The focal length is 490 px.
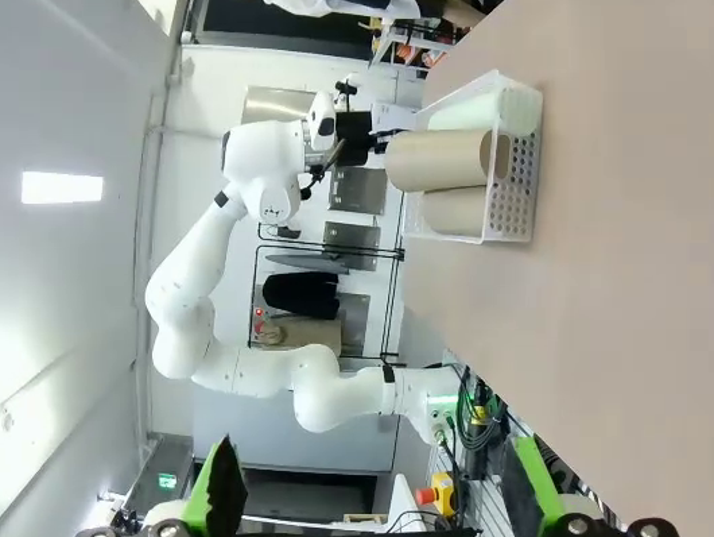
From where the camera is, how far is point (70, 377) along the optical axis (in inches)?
105.59

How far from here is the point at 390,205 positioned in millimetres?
4229

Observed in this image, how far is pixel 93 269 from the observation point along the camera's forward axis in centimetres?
295.7

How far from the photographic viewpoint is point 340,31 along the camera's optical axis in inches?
159.02

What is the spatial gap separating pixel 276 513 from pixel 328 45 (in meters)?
4.590

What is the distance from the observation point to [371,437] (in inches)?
162.87

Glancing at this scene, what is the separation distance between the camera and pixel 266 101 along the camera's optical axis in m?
4.050

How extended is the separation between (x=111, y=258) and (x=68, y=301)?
0.651m

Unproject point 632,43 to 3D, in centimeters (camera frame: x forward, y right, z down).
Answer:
(37.6, 25.7, -21.7)

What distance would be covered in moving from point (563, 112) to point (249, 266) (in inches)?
152.22

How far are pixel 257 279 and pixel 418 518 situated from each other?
328.4 centimetres

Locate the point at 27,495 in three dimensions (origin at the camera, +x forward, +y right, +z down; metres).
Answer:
(2.108, -1.895, 1.248)

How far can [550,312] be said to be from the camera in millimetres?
508

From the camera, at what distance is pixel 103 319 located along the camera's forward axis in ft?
10.288

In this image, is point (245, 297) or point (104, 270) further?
point (245, 297)

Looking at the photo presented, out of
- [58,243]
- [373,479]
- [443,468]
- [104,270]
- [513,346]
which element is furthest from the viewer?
[373,479]

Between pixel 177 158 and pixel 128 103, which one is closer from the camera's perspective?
pixel 128 103

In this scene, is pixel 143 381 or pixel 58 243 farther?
pixel 143 381

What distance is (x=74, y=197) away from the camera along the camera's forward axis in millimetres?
2612

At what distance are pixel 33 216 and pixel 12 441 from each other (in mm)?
1188

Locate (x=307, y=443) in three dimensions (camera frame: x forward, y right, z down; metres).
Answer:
(4.070, -0.437, 1.522)

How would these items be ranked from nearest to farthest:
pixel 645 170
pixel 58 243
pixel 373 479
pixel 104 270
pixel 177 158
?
pixel 645 170 < pixel 58 243 < pixel 104 270 < pixel 177 158 < pixel 373 479

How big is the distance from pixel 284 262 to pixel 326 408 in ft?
10.751
